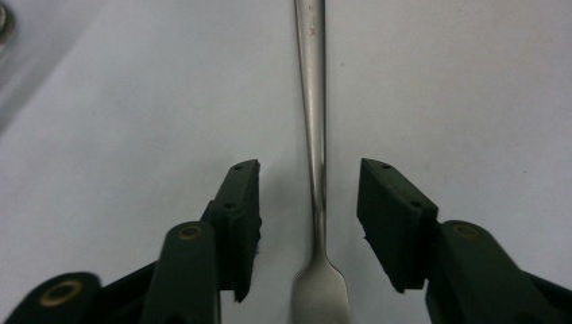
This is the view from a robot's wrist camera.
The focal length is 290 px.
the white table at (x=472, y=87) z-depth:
12.5 cm
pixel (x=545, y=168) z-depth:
12.5 cm
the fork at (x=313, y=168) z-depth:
12.3 cm
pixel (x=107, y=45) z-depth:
12.4 cm
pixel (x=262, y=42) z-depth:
12.5 cm
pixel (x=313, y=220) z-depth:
12.4 cm
